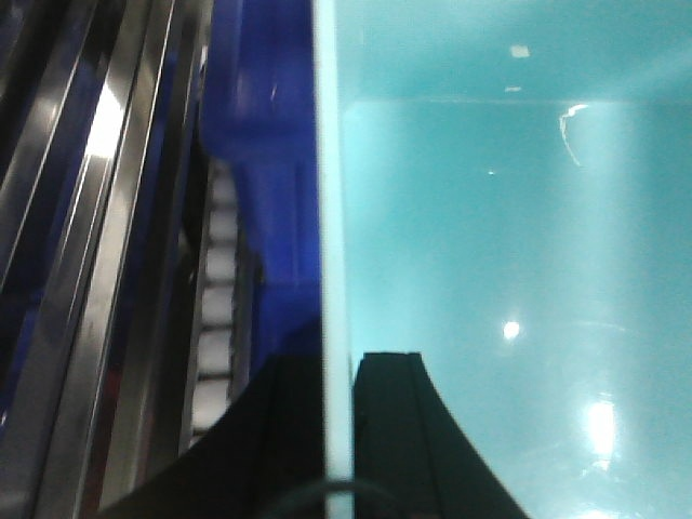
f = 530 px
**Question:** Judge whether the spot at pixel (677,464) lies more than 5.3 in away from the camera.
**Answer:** Yes.

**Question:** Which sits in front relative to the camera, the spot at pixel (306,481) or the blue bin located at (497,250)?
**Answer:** the spot at pixel (306,481)

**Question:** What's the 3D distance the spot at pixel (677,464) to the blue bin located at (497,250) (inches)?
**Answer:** About 3.8 in, straight-line.

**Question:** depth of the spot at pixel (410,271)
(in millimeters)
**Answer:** The spot at pixel (410,271) sits about 211 mm away.

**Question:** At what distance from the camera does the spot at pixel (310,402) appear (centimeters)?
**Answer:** Roughly 9.0 cm from the viewpoint.

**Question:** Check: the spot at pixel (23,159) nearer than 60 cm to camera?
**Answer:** Yes.

